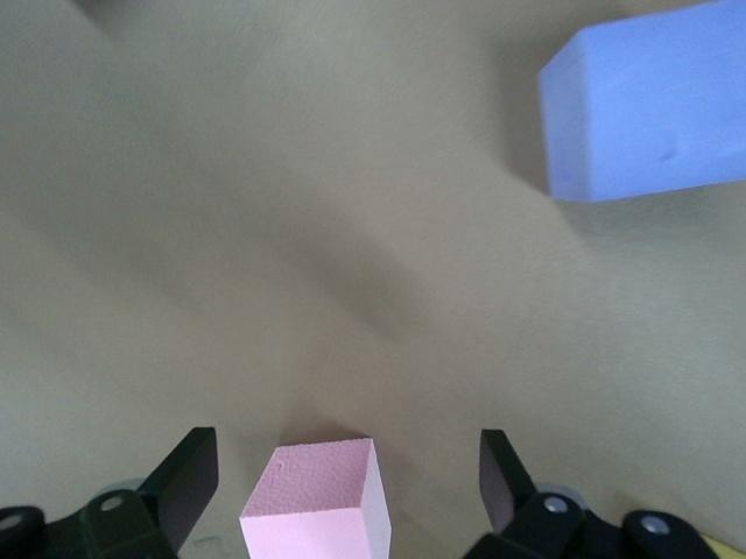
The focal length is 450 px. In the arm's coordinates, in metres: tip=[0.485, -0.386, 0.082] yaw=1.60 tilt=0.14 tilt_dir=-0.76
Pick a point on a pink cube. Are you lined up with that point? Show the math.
Pink cube: pixel (317, 501)
Spot straight below the gripper: (373, 367)
Gap right in the image ≈ -0.022 m
Gap up in the image ≈ -0.049 m
Image right, in the arm's axes = (cos(yaw), sin(yaw)) = (cos(1.60), sin(1.60)) = (-0.029, 1.000)
Image up, in the arm's axes = (-sin(yaw), cos(yaw)) = (-1.000, -0.029)
Move = gap right · image right + gap up · image up = -0.022 · (-0.029, 1.000) + (-0.049) · (-1.000, -0.029) = (0.050, -0.021) m
New position = tip + move = (0.485, -0.386) + (0.050, -0.021) = (0.535, -0.407) m
Length of the move = √(0.050² + (-0.021)²) = 0.054 m
Lined up (within 0.02 m)? 0.054 ≥ 0.02, so no
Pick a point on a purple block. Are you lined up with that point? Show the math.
Purple block: pixel (644, 93)
Spot straight below the gripper: (373, 367)
Gap right in the image ≈ 0.102 m
Gap up in the image ≈ 0.125 m
Image right, in the arm's axes = (cos(yaw), sin(yaw)) = (cos(1.60), sin(1.60)) = (-0.029, 1.000)
Image up, in the arm's axes = (-sin(yaw), cos(yaw)) = (-1.000, -0.029)
Move = gap right · image right + gap up · image up = 0.102 · (-0.029, 1.000) + 0.125 · (-1.000, -0.029) = (-0.128, 0.098) m
New position = tip + move = (0.485, -0.386) + (-0.128, 0.098) = (0.357, -0.288) m
Length of the move = √((-0.128)² + 0.098²) = 0.161 m
Lined up (within 0.02 m)? 0.161 ≥ 0.02, so no
